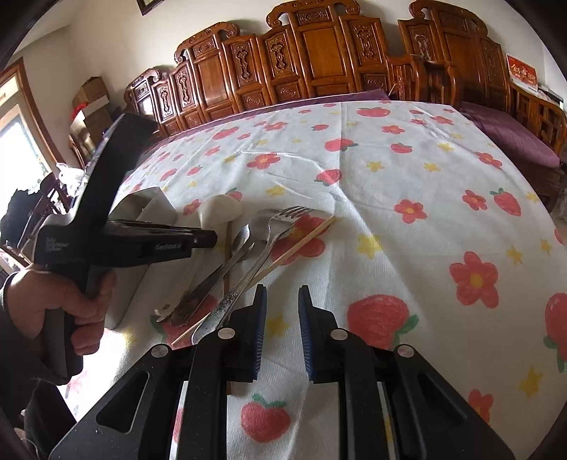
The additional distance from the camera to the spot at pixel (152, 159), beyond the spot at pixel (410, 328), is 50.2 centimeters.
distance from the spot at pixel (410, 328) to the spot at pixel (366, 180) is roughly 17.7 centimeters
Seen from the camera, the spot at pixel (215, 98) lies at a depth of 114.2 centimeters.
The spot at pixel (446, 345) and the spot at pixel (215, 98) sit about 152.3 centimeters from each other.
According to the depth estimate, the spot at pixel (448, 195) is 19.2 centimeters from the camera.
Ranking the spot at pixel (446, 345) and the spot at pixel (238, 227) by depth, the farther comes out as the spot at pixel (238, 227).
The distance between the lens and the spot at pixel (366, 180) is 24.2 centimeters.
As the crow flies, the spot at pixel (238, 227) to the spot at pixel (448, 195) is 24.6 centimeters.
